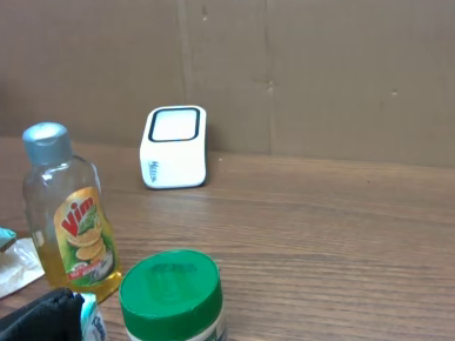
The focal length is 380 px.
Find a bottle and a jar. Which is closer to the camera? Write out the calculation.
Bottle: at (69, 226), depth ≈ 30.8 cm
Jar: at (172, 291), depth ≈ 24.6 cm
Comparison: 24.6 < 30.8
Closer to the camera: jar
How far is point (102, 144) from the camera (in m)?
0.723
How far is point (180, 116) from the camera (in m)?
0.581
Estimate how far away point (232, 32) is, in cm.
58.7
